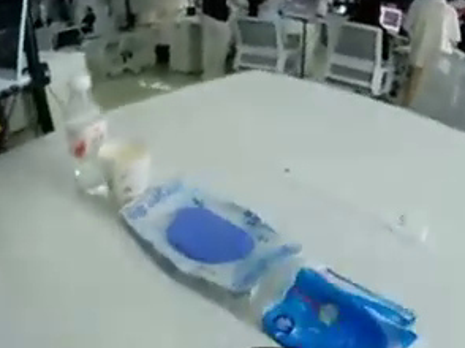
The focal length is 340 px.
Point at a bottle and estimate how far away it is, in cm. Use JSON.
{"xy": [86, 130], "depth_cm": 42.0}
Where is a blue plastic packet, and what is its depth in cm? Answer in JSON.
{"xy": [328, 318], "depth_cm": 28.0}
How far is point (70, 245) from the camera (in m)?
0.399
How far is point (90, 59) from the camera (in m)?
4.226
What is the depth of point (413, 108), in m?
1.224
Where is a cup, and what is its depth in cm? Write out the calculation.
Position in the image: (124, 160)
Endpoints: (104, 176), (150, 163)
Apparent span = sqrt((150 - 104)^2 + (176 - 163)^2) = 48 px
Physical span: about 6.1 cm
Depth = focal length * physical span / apparent span = 340 * 6.1 / 48 = 43.2 cm
